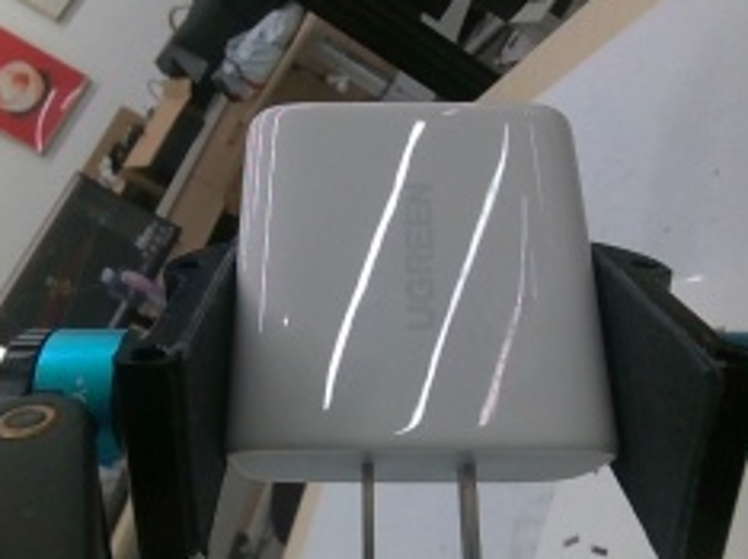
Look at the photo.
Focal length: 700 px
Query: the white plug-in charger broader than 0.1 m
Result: No
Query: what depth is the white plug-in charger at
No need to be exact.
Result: 0.09 m
